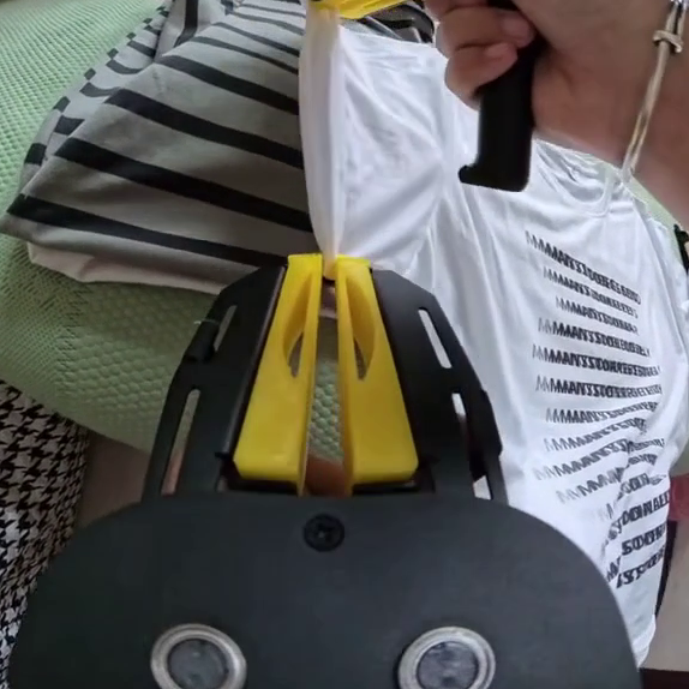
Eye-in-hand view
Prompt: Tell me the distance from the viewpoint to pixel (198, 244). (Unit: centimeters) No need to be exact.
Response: 17 cm

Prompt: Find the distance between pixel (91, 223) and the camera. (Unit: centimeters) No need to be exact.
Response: 14 cm

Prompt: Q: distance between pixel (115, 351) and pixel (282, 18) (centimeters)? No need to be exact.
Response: 29 cm

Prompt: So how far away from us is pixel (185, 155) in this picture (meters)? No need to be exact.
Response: 0.15 m

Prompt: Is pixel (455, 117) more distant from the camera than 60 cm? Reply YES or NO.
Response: NO

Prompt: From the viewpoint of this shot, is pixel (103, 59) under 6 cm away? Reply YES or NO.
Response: NO

